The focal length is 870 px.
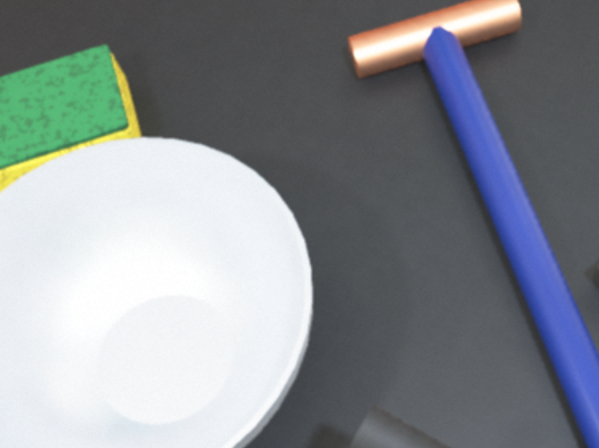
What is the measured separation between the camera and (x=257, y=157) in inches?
22.34

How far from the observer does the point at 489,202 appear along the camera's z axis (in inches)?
19.74

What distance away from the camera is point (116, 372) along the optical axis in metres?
0.51

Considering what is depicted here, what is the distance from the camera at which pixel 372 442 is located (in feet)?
1.12

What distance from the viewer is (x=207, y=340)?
1.666 ft

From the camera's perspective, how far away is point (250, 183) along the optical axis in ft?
1.55

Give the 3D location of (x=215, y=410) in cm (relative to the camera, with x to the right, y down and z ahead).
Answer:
(-4.6, 10.2, 48.4)

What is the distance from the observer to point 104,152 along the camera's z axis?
492mm

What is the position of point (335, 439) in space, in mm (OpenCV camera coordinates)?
(19, 117, 470)

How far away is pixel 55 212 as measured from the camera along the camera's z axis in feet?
1.67

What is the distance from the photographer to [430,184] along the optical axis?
21.09 inches

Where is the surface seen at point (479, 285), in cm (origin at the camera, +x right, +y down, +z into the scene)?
(10.4, 3.5, 49.8)
